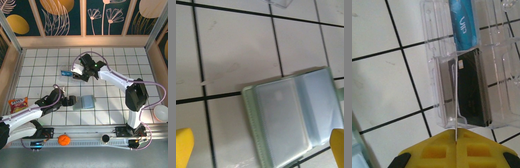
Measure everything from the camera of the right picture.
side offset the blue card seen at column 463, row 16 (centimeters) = 1.2 right
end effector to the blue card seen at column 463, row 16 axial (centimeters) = 14.1
